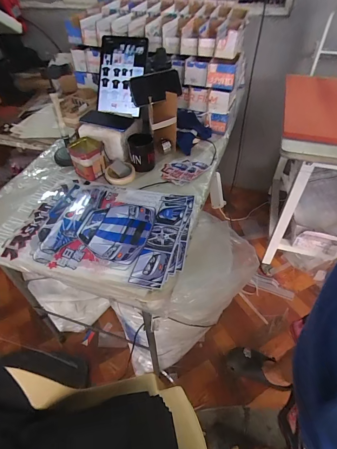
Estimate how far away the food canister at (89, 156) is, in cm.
83.1
